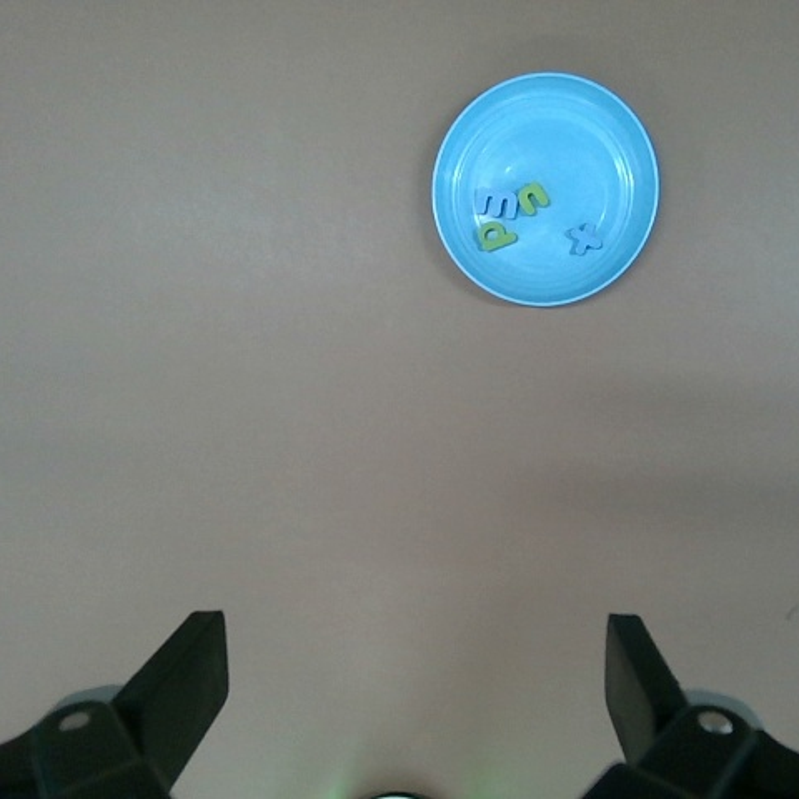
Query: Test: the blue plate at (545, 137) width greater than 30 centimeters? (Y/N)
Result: N
